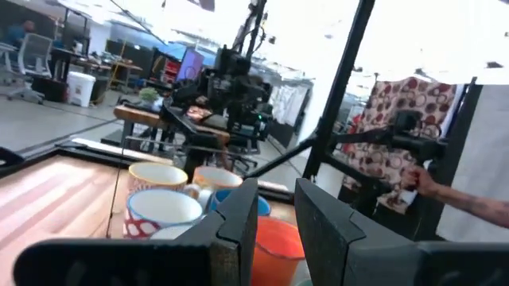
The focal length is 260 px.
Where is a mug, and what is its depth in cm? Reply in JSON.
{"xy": [161, 209], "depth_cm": 29.7}
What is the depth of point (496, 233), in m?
1.816
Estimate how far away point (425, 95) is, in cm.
246.3
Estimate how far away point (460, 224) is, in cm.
205.1
